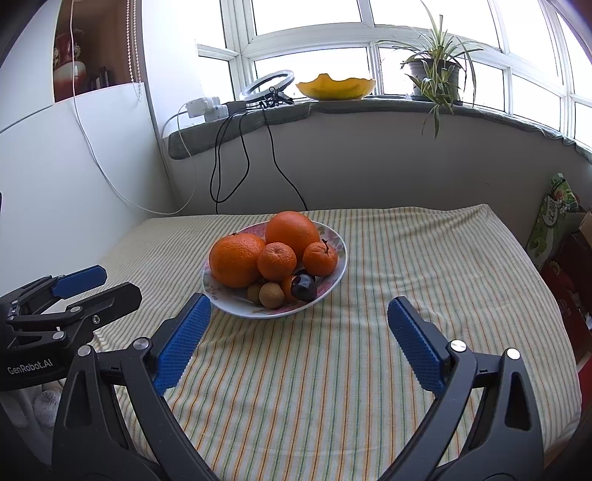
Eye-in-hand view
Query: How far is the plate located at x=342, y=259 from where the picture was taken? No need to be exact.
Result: It's roughly 25 cm from the lens.
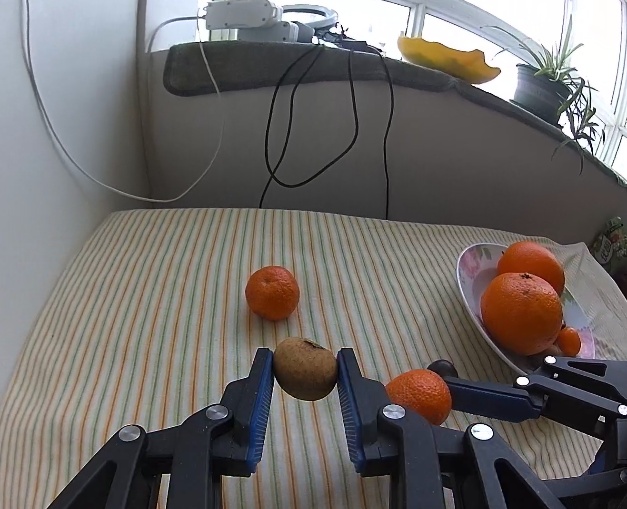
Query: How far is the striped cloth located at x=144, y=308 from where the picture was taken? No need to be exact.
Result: It's roughly 20 cm from the lens.
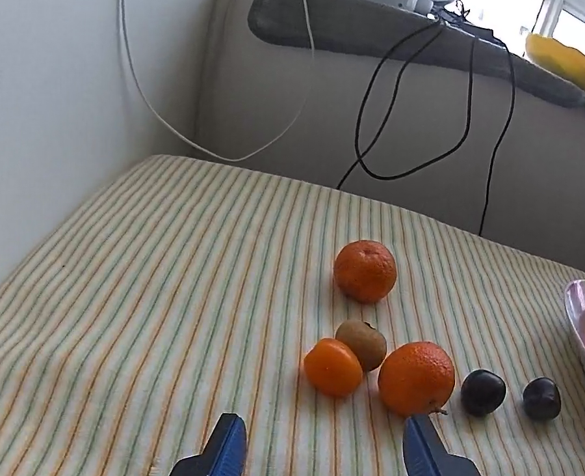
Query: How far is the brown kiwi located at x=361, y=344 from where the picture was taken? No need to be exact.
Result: It's roughly 19 cm from the lens.
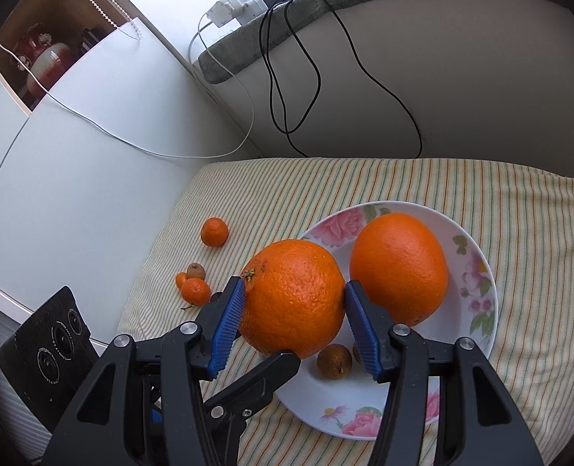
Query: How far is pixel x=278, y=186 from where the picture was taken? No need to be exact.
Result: It's roughly 30 cm from the lens.
